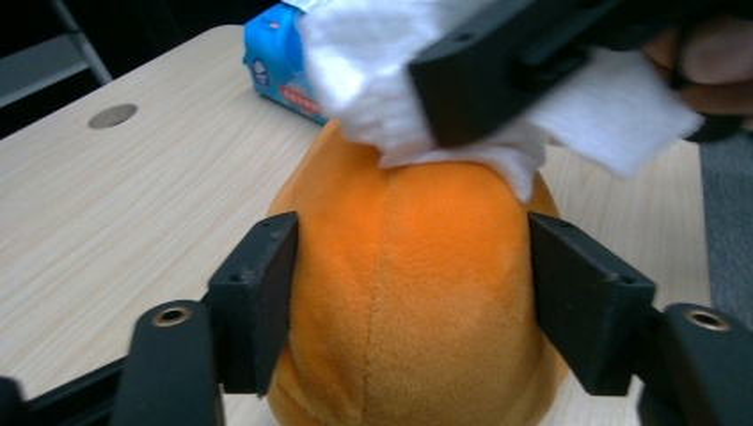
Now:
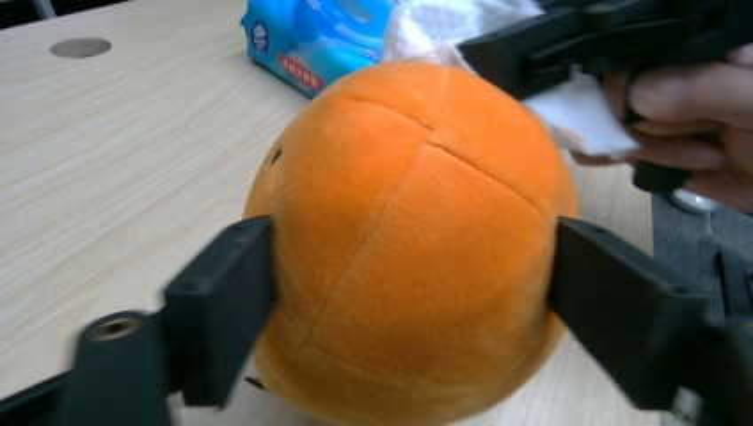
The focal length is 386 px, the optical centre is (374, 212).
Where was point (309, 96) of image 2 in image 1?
[315, 121]
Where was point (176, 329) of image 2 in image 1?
on the gripper
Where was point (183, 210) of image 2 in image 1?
[204, 259]
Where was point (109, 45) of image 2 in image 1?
[135, 108]
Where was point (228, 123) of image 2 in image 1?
[240, 164]
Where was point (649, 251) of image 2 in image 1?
[699, 228]
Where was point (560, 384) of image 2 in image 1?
[594, 401]
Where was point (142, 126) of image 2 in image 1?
[166, 182]
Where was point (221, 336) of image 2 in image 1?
on the gripper
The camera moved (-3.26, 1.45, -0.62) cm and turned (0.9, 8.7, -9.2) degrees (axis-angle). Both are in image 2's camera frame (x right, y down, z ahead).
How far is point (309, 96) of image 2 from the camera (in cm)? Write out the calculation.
In image 1: (315, 121)
Lens distortion: small
With the camera's turn undone = (315, 121) rotated by (-0.9, -8.7, 9.2) degrees = (269, 111)
Shift in x = 269 - 309 = -40 px
Pixels from centre = 269 - 374 = -105 px
Depth = (focal length · move right - pixels from centre · move ahead) / shift = (386 · (-3.26) - (-105) · (-0.62)) / (-40) = (-1258.36 - 65.1) / (-40) = -1323.46 / (-40) = 33.1 cm
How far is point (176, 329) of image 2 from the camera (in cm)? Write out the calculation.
In image 1: it moves with the camera, so can't triangulate
Estimated depth ≈ 6.1 cm
